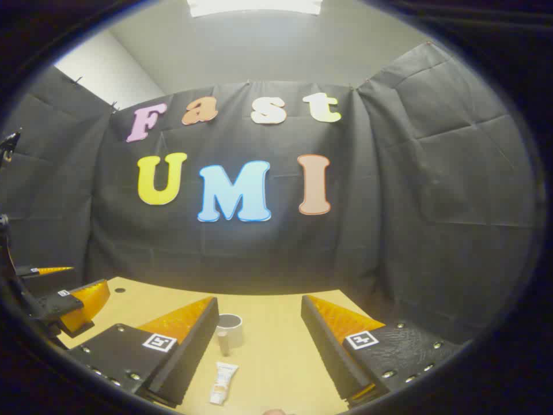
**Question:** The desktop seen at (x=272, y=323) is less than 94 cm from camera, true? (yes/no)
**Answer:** Yes

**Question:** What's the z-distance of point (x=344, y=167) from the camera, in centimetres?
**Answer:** 89.3 cm or so.

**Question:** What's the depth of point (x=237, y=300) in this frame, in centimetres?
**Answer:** Somewhere near 64.2 cm.

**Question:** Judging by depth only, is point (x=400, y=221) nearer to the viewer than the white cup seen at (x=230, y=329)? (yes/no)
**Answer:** No

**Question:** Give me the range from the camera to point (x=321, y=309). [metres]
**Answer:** Around 0.110 m.

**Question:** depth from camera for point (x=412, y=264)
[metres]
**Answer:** Maybe 0.618 m.

